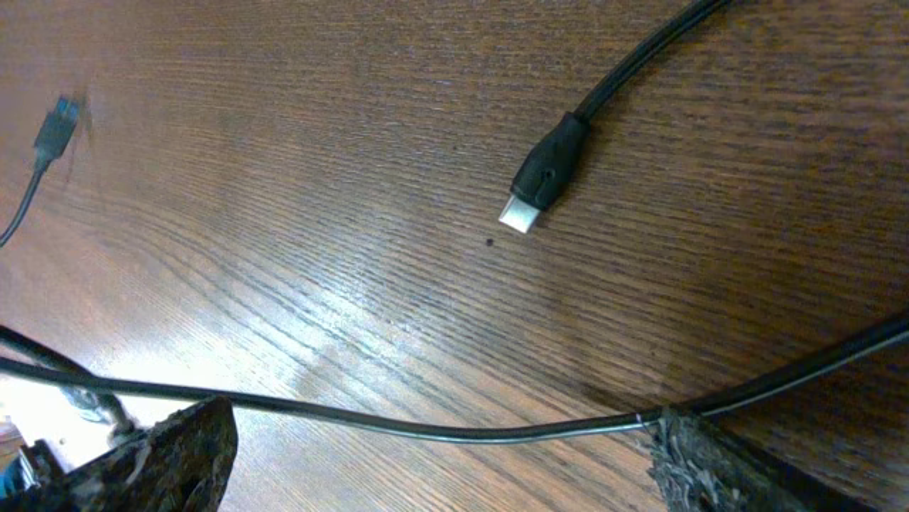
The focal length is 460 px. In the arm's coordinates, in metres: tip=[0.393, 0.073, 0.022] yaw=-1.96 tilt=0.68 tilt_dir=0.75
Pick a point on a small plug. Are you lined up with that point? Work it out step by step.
Small plug: pixel (544, 175)
Spot straight below the gripper: (521, 374)
Error right in the picture ~ 0.008 m
Error up in the picture ~ 0.051 m
Picture right, in the arm's axes = (cos(yaw), sin(yaw)) = (cos(-1.96), sin(-1.96)) = (-0.379, -0.925)
Picture up, in the arm's axes = (-sin(yaw), cos(yaw)) = (0.925, -0.379)
Move = error right * picture right + error up * picture up = 0.008 * (-0.379, -0.925) + 0.051 * (0.925, -0.379) = (0.044, -0.027) m
New position = tip + move = (0.393, 0.073) + (0.044, -0.027) = (0.437, 0.046) m
Distance to move = sqrt(0.044**2 + (-0.027)**2) = 0.052 m
Lined up (within 0.02 m)? 0.052 >= 0.02, so no
